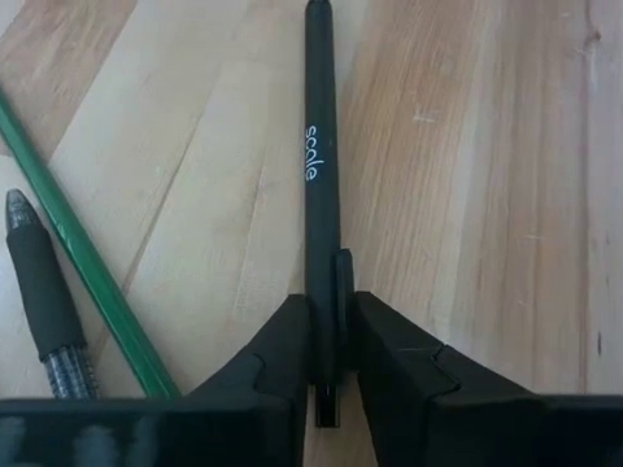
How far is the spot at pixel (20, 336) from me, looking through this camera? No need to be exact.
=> It's roughly 111 millimeters from the lens.
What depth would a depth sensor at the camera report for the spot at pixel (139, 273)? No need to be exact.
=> It's 118 millimeters away.
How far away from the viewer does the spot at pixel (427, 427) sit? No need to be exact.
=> Looks like 62 millimeters.
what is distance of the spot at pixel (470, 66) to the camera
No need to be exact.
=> Close to 145 millimeters.
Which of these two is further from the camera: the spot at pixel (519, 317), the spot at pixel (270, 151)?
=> That's the spot at pixel (270, 151).
